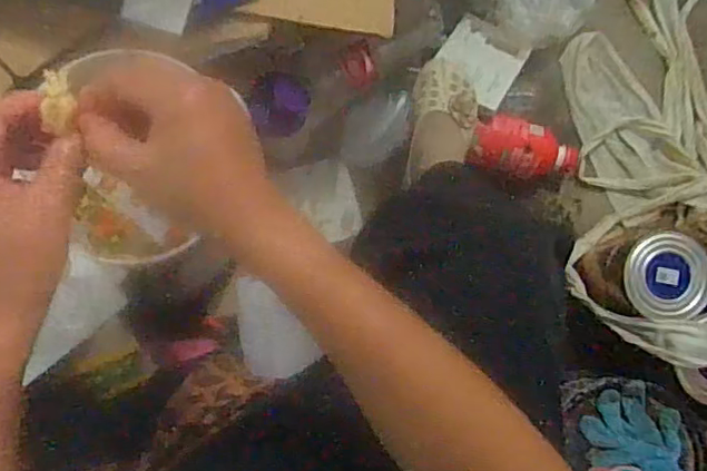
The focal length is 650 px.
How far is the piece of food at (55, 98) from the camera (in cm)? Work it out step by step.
Edge pixels: (55, 70), (60, 136)
True span ≈ 3.5 cm
Span in pixels = sqrt((60 - 55)^2 + (136 - 70)^2) = 66 px
Depth = focal length * true span / span in pixels = 650 * 3.5 / 66 = 34.5 cm
